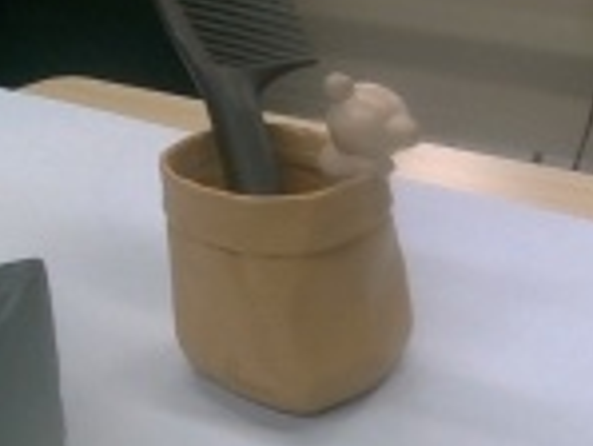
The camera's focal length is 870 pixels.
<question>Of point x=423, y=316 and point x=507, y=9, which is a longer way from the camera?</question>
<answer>That's point x=507, y=9.</answer>
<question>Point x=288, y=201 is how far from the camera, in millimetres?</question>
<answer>The camera is 259 mm from point x=288, y=201.</answer>
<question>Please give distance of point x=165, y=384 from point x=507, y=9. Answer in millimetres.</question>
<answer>Approximately 1351 mm.</answer>
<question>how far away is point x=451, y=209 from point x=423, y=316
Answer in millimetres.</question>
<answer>Approximately 97 mm.</answer>
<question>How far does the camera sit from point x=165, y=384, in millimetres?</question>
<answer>I'd estimate 309 mm.</answer>
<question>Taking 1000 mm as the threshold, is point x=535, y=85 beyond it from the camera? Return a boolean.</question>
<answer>True</answer>
